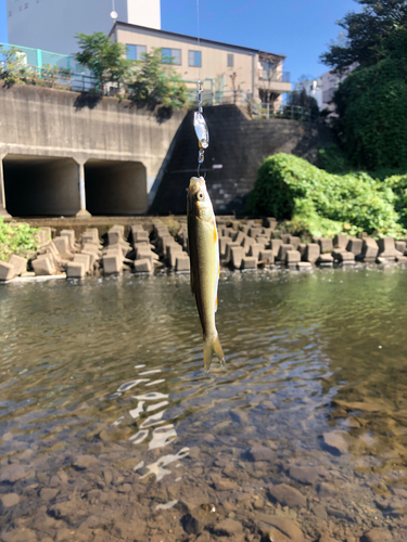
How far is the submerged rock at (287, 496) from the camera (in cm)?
326.2
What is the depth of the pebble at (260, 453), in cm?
378.1
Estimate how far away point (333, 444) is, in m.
3.930
